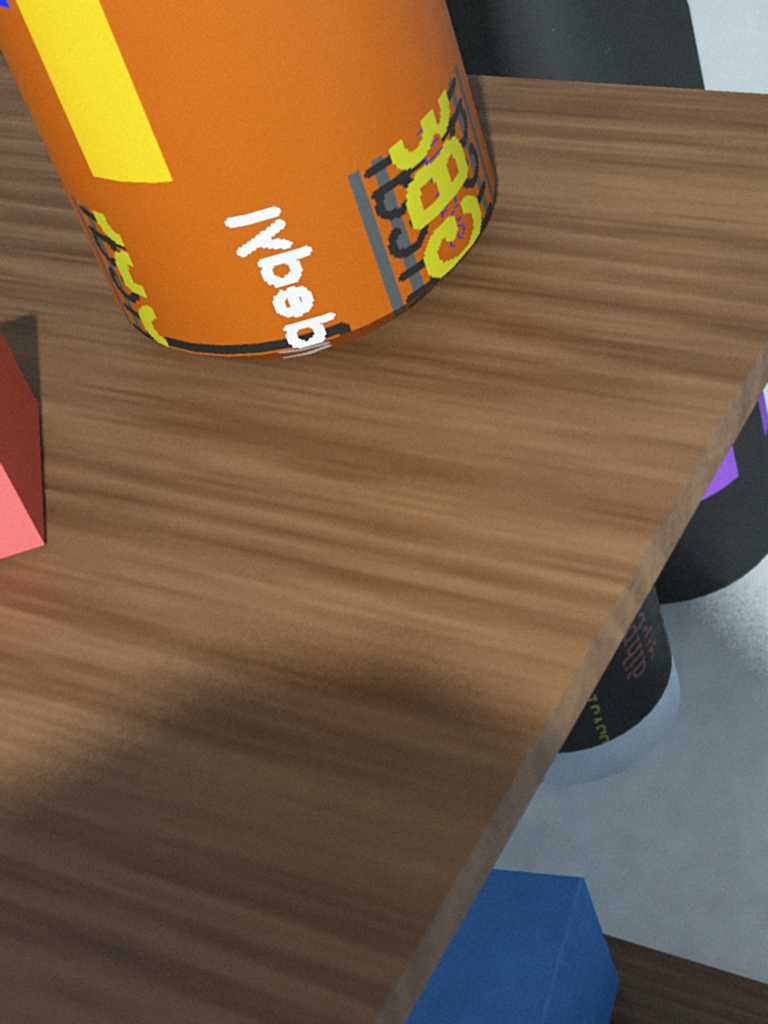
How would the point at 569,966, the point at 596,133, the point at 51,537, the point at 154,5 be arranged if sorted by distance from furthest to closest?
the point at 569,966 → the point at 596,133 → the point at 51,537 → the point at 154,5

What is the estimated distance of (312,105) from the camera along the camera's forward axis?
10.90 inches

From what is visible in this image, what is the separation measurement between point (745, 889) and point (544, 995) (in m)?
0.10

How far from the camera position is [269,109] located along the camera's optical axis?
0.902 ft

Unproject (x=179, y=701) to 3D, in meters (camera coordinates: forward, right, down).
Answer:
(0.264, -0.027, 0.025)

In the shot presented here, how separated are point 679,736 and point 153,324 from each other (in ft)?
1.11

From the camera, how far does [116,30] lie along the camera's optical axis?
26.6cm

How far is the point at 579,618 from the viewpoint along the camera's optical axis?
10.04 inches

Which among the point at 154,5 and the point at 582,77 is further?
the point at 582,77

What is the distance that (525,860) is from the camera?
591 millimetres

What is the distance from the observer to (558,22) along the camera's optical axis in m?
0.52

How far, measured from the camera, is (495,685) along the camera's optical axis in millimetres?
251

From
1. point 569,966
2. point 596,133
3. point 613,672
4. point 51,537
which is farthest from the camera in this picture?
point 613,672

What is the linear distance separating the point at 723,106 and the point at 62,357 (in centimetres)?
11.4

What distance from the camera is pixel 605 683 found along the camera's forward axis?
58.0 cm

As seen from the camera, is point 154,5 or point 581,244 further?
point 581,244

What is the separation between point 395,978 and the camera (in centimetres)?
22.4

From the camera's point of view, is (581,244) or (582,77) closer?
(581,244)

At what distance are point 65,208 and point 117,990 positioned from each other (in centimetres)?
16.9

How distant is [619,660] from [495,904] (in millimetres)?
94

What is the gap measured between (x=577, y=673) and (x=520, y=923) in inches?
10.70

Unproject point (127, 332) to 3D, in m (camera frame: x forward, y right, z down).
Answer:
(0.327, -0.041, -0.029)

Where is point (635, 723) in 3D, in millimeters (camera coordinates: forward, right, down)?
(596, 74, 62)
